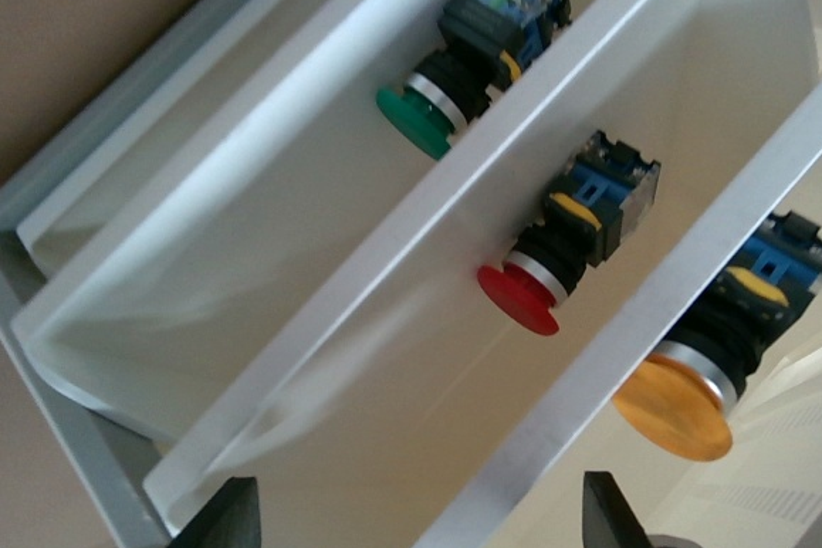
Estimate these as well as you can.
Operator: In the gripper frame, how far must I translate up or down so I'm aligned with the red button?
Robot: A correction of 5.2 cm up.
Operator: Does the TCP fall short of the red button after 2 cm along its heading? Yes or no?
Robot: Yes.
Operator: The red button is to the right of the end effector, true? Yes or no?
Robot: Yes.
